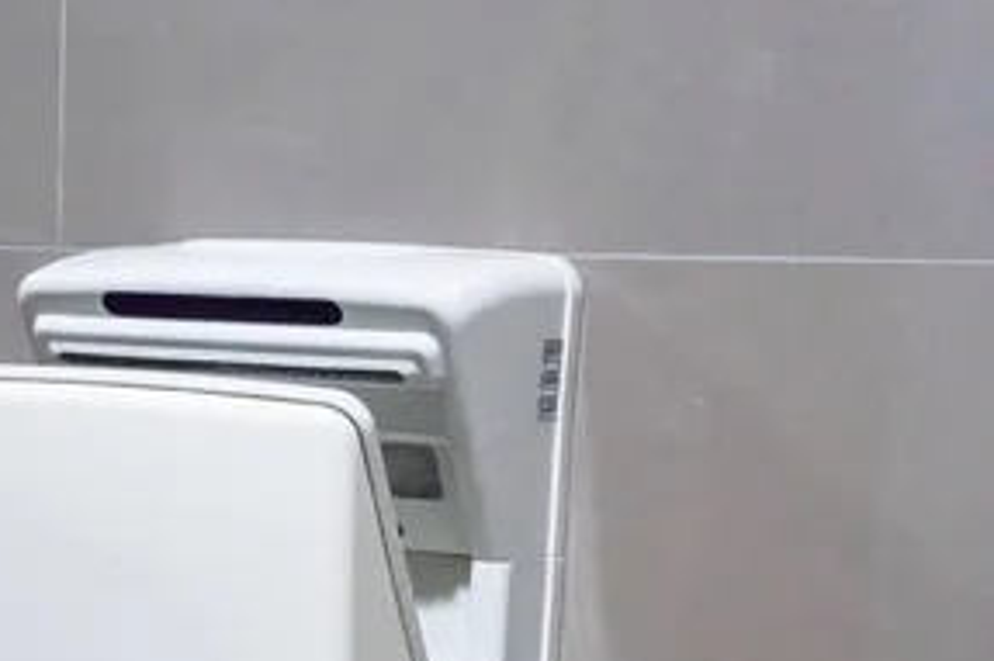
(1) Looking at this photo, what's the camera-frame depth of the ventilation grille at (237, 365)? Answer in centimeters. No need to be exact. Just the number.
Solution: 184
